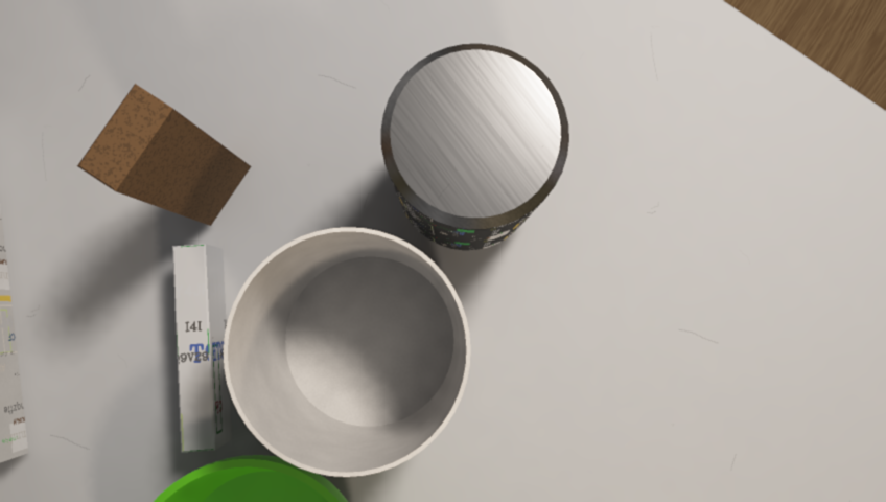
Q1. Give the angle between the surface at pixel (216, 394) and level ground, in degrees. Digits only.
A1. 89

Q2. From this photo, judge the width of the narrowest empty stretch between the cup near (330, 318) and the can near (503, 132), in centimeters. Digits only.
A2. 1.2

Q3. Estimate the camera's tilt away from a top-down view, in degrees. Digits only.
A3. 5

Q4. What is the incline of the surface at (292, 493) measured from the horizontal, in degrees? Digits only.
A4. 0

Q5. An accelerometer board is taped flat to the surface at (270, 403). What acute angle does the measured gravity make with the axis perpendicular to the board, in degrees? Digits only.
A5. 89

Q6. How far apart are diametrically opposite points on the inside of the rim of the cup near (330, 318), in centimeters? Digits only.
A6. 9.5

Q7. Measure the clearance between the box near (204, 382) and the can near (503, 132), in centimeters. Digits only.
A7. 9.7

